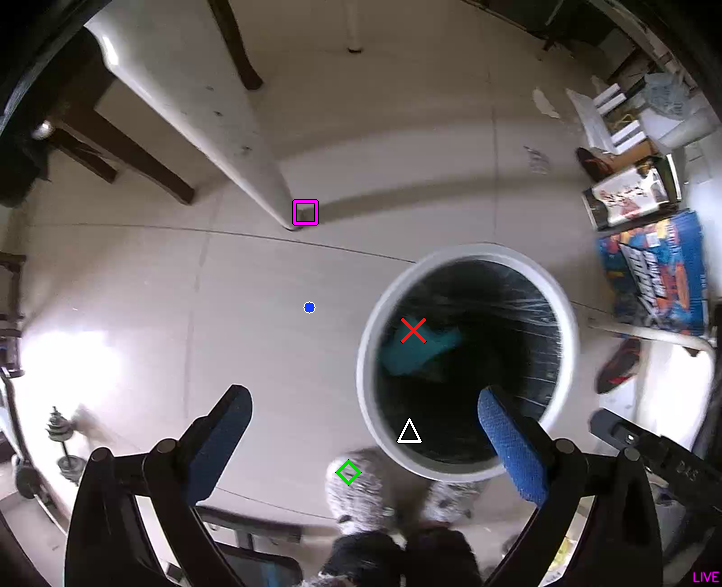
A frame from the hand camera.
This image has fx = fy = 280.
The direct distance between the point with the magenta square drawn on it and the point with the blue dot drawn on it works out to 0.19m.
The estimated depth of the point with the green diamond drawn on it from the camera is 0.45m.
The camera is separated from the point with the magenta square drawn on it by 0.52m.
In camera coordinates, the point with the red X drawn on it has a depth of 0.33m.
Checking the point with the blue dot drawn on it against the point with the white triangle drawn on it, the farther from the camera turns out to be the point with the blue dot drawn on it.
